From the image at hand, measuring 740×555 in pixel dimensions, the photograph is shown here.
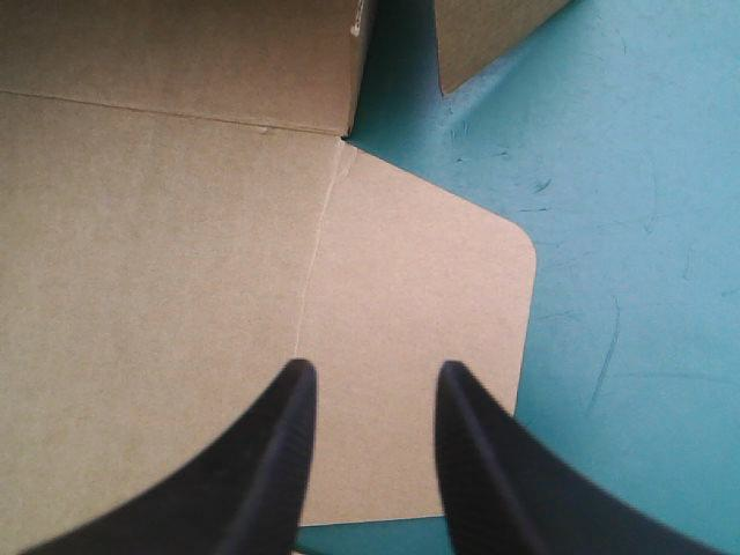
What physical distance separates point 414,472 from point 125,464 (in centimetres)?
13.5

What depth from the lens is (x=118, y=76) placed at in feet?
0.999

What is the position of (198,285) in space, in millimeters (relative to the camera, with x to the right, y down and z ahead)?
(-82, 17, 276)

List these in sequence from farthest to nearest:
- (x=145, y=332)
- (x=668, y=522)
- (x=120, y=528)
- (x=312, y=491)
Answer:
(x=145, y=332) → (x=312, y=491) → (x=668, y=522) → (x=120, y=528)

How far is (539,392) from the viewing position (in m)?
0.238

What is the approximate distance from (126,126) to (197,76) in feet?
0.148

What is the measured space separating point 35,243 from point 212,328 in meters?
0.109

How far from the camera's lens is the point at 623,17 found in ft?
0.842

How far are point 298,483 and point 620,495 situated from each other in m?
0.173

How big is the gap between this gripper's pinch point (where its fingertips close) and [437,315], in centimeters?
13.2

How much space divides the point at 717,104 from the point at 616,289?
0.089 metres

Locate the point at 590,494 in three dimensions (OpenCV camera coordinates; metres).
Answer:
(0.028, 0.031, 0.074)

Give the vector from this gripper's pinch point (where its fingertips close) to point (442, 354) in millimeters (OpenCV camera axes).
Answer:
(31, 13, 125)

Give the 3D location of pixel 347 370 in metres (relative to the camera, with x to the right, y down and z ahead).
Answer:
(-0.009, 0.054, 0.255)

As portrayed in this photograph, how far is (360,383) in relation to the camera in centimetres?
25.2

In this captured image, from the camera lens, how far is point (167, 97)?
297 millimetres

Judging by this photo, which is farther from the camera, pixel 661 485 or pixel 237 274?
pixel 237 274

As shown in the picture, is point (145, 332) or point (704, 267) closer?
point (704, 267)

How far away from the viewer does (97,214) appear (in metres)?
0.293

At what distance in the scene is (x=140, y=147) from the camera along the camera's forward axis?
0.295 m

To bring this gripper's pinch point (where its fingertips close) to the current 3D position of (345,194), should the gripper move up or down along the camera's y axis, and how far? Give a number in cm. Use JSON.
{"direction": "up", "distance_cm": 5.8}

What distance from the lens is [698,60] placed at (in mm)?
247

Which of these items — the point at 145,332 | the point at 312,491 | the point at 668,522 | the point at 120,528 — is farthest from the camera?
the point at 145,332

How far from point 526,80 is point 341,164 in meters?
0.093

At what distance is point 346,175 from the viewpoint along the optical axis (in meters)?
0.270

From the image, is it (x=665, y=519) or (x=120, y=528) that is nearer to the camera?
(x=120, y=528)

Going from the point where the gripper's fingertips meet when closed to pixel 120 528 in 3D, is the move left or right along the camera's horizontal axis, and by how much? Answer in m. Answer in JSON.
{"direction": "left", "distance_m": 0.028}
